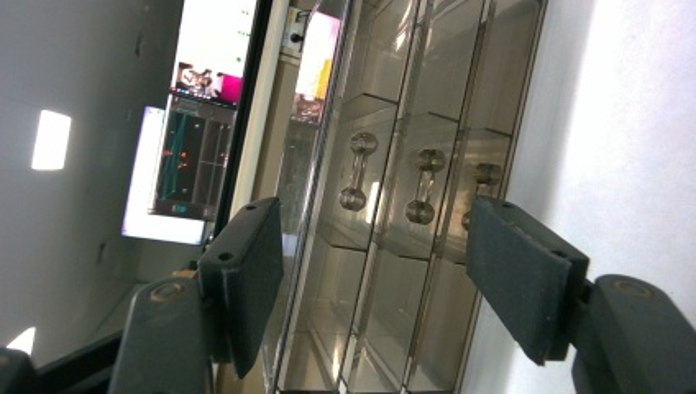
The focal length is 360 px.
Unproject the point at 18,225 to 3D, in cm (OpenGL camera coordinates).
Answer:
(-220.1, -19.0, -236.7)

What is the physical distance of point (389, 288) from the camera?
177 millimetres

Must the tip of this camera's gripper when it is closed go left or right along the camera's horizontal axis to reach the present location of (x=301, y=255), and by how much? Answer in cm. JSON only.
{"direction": "left", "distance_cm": 3.1}

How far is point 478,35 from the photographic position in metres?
0.177

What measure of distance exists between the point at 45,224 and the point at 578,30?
3.381 metres

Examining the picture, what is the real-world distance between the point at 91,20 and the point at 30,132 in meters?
0.983

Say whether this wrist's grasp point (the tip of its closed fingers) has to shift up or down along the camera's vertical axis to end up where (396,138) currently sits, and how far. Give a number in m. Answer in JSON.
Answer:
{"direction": "up", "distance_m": 0.035}

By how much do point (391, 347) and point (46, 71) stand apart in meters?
3.129

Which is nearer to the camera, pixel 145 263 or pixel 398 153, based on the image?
pixel 398 153

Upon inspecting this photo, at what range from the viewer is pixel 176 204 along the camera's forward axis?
153.8 centimetres

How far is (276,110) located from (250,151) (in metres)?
0.381

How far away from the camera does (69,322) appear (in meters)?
3.083

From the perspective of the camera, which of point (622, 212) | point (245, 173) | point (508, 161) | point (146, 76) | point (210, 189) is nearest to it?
point (622, 212)

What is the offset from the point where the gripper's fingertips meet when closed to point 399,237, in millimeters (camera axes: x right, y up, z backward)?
(16, -12, -62)

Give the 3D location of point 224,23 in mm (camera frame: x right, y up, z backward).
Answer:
(-546, 767, -1564)

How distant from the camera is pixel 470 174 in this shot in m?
0.183

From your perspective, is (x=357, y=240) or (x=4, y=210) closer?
(x=357, y=240)

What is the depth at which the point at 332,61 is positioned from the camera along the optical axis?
0.159 m

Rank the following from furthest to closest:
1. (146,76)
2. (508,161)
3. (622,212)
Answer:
(146,76), (508,161), (622,212)

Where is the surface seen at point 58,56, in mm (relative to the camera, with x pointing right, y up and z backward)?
(-1996, 971, -2437)

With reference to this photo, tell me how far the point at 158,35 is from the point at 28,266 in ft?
7.380

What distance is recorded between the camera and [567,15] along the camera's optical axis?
17.5 cm

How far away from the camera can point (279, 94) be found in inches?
55.20

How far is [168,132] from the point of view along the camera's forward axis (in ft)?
4.931

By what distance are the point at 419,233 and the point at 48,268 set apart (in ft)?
11.458

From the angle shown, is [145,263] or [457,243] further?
[145,263]

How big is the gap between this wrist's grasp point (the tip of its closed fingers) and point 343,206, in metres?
0.053
